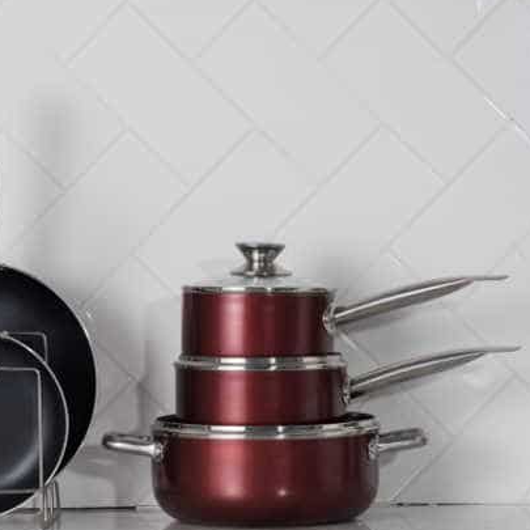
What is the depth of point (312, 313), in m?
2.721
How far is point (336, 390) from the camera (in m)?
2.710
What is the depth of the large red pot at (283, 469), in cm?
267.5
